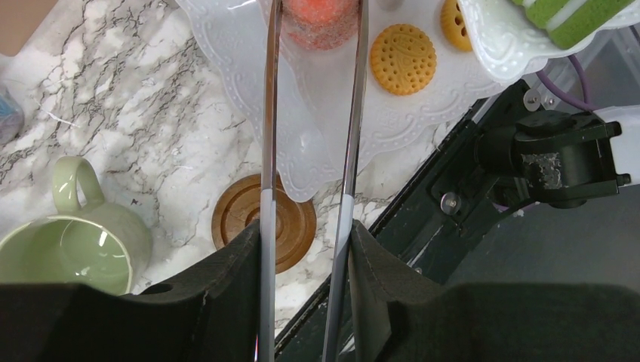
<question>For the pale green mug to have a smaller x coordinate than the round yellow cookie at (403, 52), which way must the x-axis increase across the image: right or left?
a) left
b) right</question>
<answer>b</answer>
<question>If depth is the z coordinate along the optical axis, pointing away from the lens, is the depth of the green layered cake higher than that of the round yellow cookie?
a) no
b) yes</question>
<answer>a</answer>
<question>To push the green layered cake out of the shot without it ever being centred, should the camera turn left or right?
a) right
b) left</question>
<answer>b</answer>
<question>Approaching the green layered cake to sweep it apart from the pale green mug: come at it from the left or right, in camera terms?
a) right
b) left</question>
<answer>b</answer>
